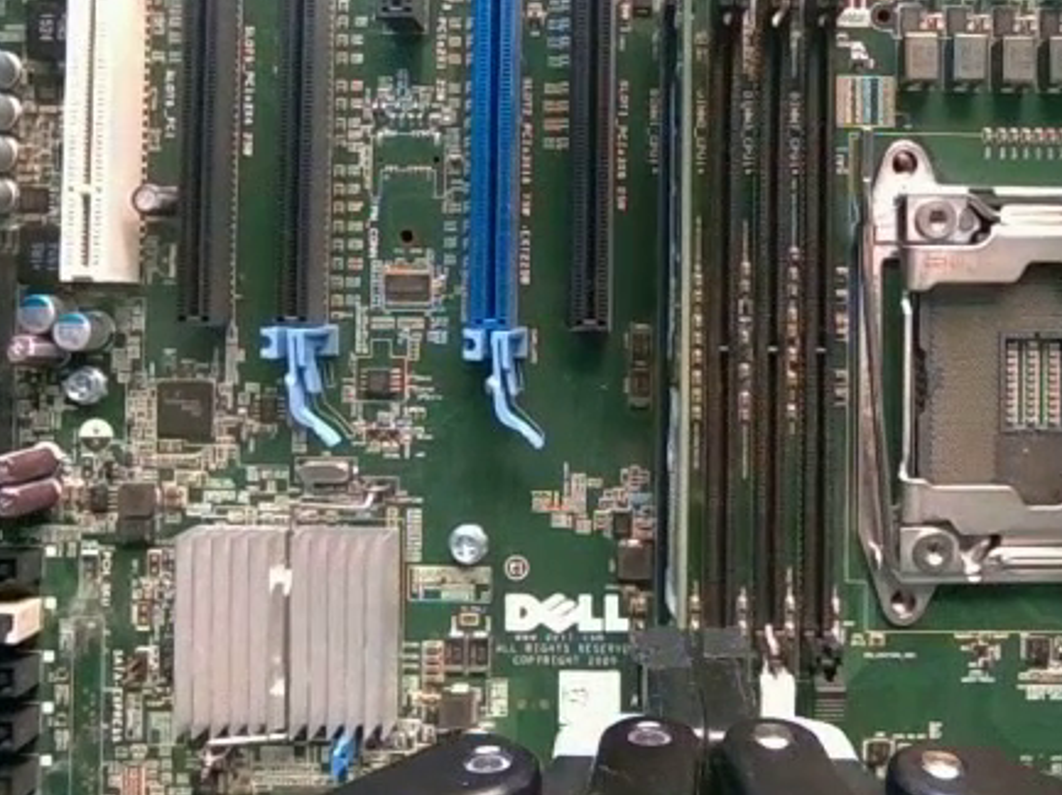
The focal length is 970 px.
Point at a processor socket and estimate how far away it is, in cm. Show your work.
Pixel: (1038, 384)
Opposite edges: (1037, 190), (1037, 582)
Size in pixels = 582 - 190 = 392 px
Real size ≈ 8.4 cm
Depth = focal length · real size / size in pixels = 970 · 8.4 / 392 = 20.8 cm
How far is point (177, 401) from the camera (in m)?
0.207
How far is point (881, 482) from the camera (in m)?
0.205
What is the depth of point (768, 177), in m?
0.208
